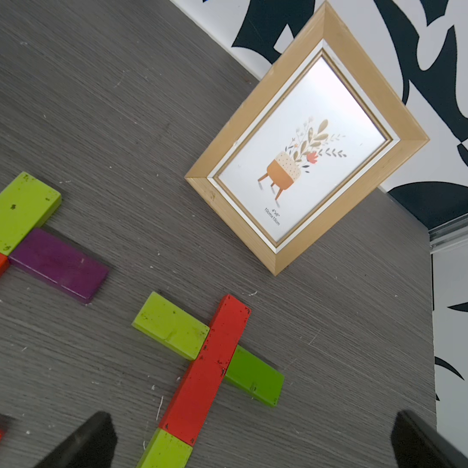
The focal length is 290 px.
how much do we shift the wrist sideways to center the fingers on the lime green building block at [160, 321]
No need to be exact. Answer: left by 8 centimetres
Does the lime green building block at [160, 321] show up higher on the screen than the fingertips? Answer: yes
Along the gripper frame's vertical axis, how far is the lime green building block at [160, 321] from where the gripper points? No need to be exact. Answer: down by 6 centimetres
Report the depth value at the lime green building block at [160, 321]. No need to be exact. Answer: 24 centimetres
